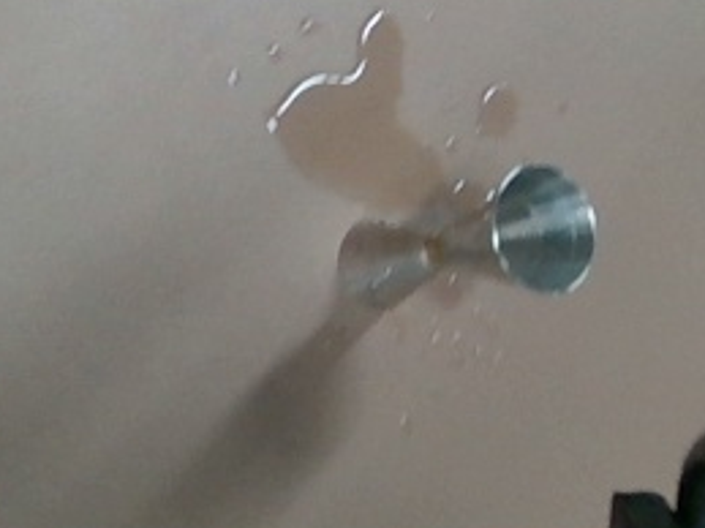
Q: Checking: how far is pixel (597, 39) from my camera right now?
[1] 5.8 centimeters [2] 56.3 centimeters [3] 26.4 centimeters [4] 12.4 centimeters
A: [2] 56.3 centimeters
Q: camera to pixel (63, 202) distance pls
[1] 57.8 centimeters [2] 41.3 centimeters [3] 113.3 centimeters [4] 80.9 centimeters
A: [2] 41.3 centimeters
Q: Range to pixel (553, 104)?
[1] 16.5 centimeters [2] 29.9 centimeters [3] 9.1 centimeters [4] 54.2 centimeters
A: [4] 54.2 centimeters
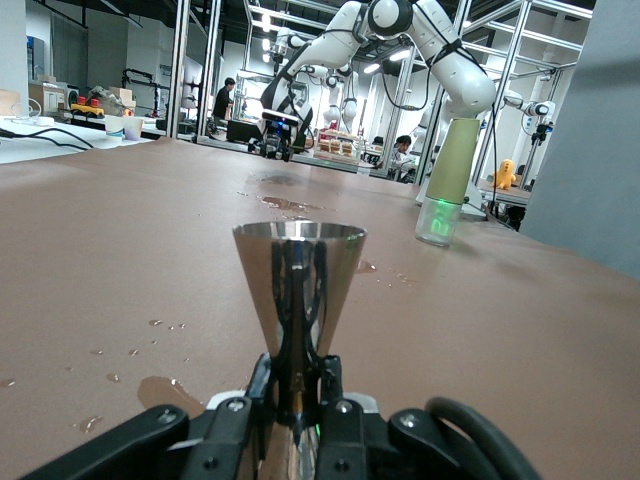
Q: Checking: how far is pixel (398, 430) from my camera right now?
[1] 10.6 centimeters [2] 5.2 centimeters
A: [1] 10.6 centimeters
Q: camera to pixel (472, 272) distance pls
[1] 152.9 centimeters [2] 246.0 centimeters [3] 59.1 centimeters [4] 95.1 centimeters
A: [3] 59.1 centimeters
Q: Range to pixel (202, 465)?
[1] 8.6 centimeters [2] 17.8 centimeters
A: [1] 8.6 centimeters
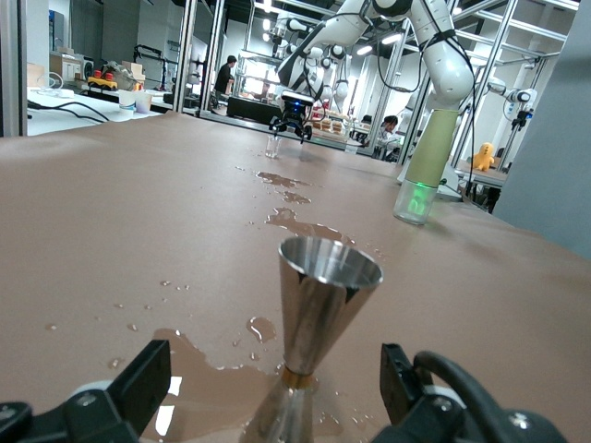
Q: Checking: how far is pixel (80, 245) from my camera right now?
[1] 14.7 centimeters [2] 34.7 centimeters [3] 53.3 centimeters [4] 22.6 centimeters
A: [2] 34.7 centimeters
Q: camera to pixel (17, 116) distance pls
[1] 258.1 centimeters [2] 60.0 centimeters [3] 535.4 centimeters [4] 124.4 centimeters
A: [2] 60.0 centimeters
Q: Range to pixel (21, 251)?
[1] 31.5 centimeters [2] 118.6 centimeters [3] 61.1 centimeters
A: [1] 31.5 centimeters
